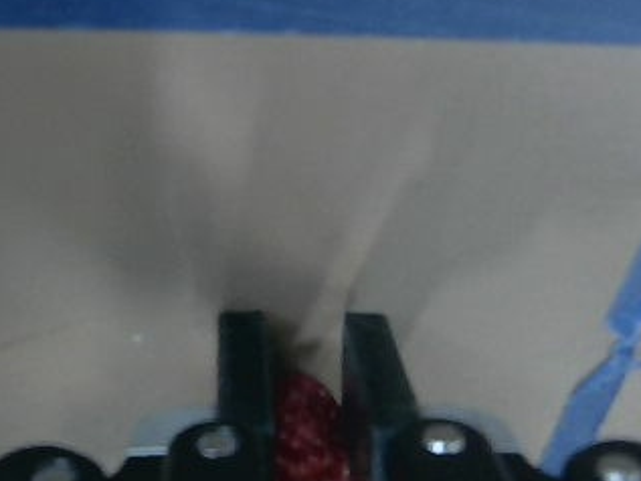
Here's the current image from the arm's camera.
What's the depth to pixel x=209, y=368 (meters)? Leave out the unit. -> 0.157
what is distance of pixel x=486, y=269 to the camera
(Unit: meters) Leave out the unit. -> 0.156
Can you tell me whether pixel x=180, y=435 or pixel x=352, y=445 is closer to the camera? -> pixel x=180, y=435
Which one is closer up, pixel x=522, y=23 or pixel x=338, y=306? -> pixel x=522, y=23
